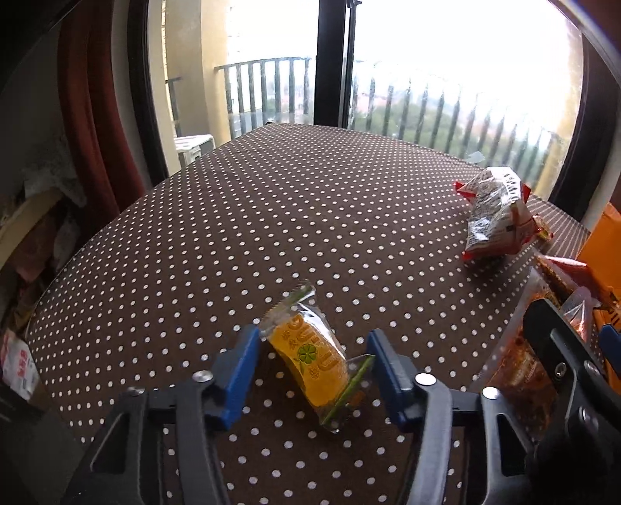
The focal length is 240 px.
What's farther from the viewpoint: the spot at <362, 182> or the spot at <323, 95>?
the spot at <323, 95>

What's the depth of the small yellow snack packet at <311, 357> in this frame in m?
roughly 0.101 metres

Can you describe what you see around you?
I'm looking across a table with a brown, white-dotted cover, with several snack packets lying on it. My gripper fingers are at the bottom of the view, on either side of one of the packets. Beyond the table, glass doors or windows look out towards a railing and a bright outdoor area, with a reddish curtain on the left.

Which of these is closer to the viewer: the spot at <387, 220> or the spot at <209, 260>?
the spot at <209, 260>

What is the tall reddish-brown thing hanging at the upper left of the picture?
It's a curtain gathered to the side of the window.

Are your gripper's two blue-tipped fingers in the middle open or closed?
Open

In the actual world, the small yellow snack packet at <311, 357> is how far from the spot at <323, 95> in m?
roughly 0.579 metres

